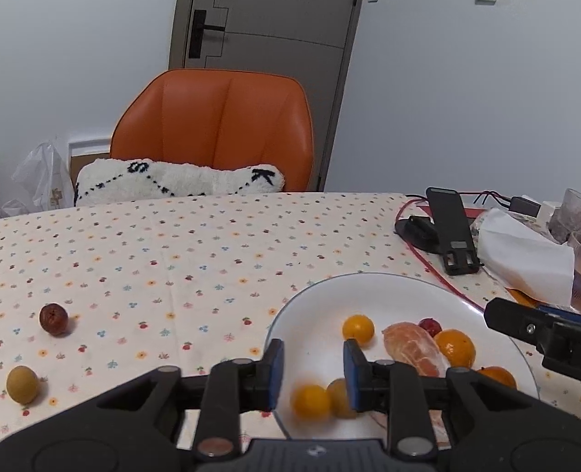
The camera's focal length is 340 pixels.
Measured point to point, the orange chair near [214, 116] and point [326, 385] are 69.1 centimeters apart.
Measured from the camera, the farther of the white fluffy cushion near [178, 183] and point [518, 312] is the white fluffy cushion near [178, 183].
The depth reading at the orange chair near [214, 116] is 75.7 centimeters.
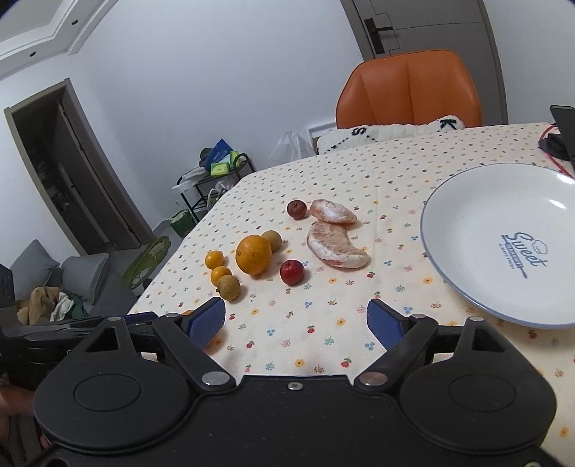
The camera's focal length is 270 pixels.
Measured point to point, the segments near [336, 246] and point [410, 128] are 58.1 centimeters apart.
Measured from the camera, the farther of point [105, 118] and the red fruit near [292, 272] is point [105, 118].
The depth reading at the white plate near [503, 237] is 19.4 centimeters.
